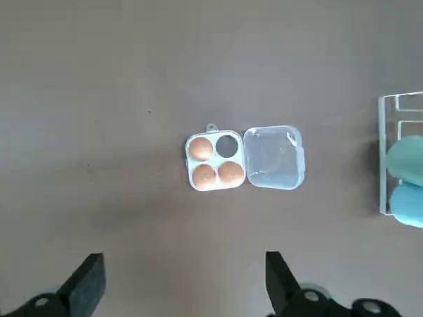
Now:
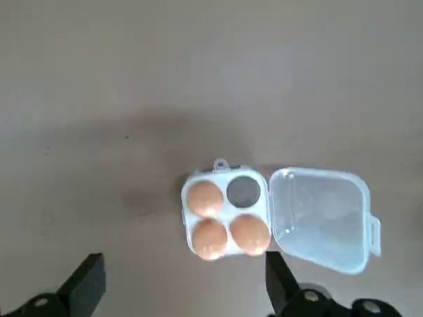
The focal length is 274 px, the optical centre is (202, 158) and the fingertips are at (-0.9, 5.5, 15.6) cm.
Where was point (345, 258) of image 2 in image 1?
[288, 181]
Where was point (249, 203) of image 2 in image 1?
[231, 154]
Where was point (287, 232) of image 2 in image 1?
[256, 173]
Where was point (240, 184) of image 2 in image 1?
[224, 141]
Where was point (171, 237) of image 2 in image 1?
[178, 181]
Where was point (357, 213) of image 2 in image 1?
[294, 149]
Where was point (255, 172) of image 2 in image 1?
[234, 133]
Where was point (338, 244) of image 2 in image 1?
[284, 173]
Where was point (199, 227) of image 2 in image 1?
[197, 168]
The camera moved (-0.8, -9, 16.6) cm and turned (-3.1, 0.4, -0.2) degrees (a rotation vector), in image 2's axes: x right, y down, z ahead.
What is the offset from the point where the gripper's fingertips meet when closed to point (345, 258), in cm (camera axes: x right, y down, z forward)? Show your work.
Same point in image 1: (288, 181)
Lens distortion: small
With the camera's turn undone = (288, 181) rotated by (3.1, -0.4, 0.2) degrees = (286, 166)
Parallax in y = 166 − 258 = -92 px
Pixels from centre = 166 − 158 = 8 px
Depth = (focal length × move down − pixels from centre × move ahead) ÷ parallax = (274 × (-9) − 8 × 16.6) ÷ (-92) = (-2466 − 132.8) ÷ (-92) = -2598.8 ÷ (-92) = 28.2 cm
Right of the camera ≈ 14.9 cm
Down from the camera ≈ 10.5 cm
From the fingertips = (right, down, depth) − fingertips = (14.9, 10.5, 28.2) − (-0.9, 5.5, 15.6) = (15.8, 5.0, 12.6) cm
Between the fingers? no
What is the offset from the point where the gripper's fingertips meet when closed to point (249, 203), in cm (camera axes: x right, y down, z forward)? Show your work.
Same point in image 1: (231, 154)
Lens distortion: small
With the camera's turn undone = (231, 154) rotated by (3.1, -0.4, 0.2) degrees = (229, 139)
Parallax in y = 139 − 203 = -64 px
Pixels from centre = 139 − 158 = -19 px
Depth = (focal length × move down − pixels from centre × move ahead) ÷ parallax = (274 × (-9) − (-19) × 16.6) ÷ (-64) = (-2466 − (-315.4)) ÷ (-64) = -2150.6 ÷ (-64) = 33.6 cm
Right of the camera = (x − centre x) × depth ÷ focal length = (249 − 202) × 33.6 ÷ 274 = 5.8 cm
Down from the camera = (y − centre y) × depth ÷ focal length = (203 − 158) × 33.6 ÷ 274 = 5.5 cm
From the fingertips = (right, down, depth) − fingertips = (5.8, 5.5, 33.6) − (-0.9, 5.5, 15.6) = (6.7, 0.0, 18.0) cm
Between the fingers? no
